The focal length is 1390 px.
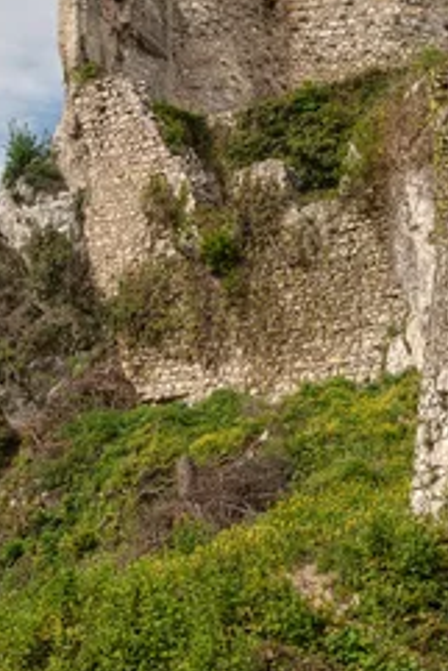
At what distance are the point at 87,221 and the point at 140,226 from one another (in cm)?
118

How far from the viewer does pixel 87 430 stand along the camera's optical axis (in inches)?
645

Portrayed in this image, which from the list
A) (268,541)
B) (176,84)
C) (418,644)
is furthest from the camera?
(176,84)

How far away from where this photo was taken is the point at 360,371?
15.0 metres

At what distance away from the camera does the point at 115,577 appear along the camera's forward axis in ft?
35.7

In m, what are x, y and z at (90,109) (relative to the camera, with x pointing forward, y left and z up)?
(18.98, 1.83, 3.09)

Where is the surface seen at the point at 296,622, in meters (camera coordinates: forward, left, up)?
(8.80, -0.45, -1.80)

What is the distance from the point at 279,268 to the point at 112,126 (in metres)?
4.02

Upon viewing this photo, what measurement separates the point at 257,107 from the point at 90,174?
8.05 ft

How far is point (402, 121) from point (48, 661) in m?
7.60

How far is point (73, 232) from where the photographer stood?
62.1 ft

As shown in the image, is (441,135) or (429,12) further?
(429,12)

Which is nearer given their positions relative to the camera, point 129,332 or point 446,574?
point 446,574

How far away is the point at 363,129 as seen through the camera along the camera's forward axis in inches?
630

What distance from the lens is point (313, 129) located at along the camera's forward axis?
1825cm

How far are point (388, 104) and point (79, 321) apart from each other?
16.6 feet

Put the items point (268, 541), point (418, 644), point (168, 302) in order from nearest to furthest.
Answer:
point (418, 644) → point (268, 541) → point (168, 302)

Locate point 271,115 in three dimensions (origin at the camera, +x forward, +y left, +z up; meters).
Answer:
(18.55, -0.63, 2.94)

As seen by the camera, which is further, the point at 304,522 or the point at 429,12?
the point at 429,12

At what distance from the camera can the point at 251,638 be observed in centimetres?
870

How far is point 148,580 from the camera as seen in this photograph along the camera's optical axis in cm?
995

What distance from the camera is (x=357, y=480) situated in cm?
1175

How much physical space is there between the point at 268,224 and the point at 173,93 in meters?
4.95
